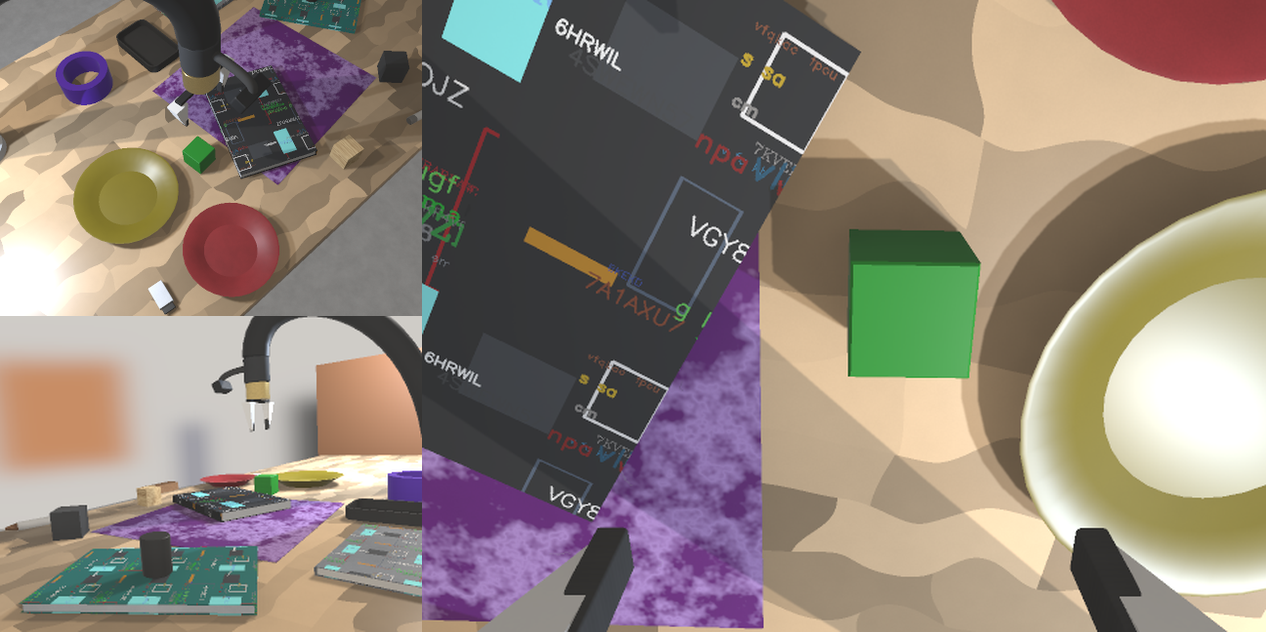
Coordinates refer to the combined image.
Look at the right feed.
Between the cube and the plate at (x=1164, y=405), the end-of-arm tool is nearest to the cube.
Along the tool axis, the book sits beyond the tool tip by 5.1 inches.
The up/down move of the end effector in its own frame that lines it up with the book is 1.3 inches up.
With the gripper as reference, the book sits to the left.
